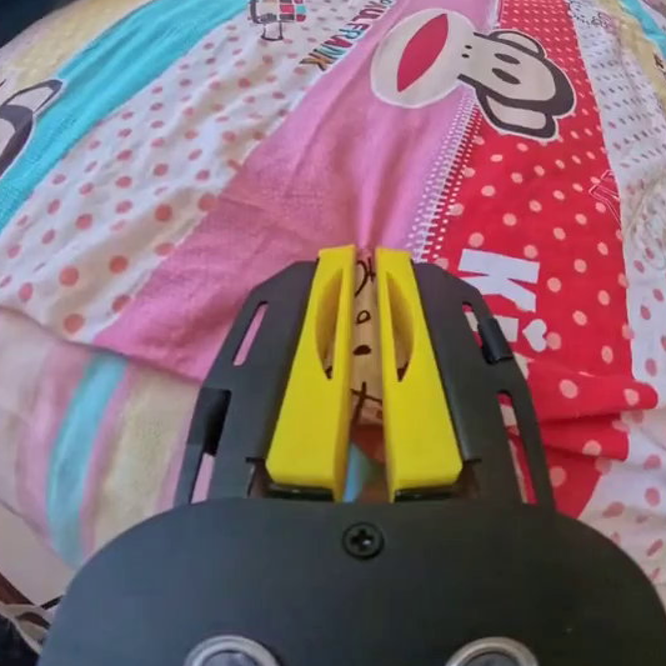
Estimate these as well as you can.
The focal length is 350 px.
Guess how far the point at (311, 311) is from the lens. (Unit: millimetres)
94 mm

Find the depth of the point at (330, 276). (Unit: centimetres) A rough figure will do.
10 cm

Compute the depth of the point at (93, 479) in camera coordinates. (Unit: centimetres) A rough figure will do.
13 cm

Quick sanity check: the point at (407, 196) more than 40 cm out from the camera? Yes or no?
No

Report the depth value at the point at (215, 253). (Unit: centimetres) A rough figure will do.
16 cm

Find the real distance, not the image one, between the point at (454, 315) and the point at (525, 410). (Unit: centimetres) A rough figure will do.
3 cm

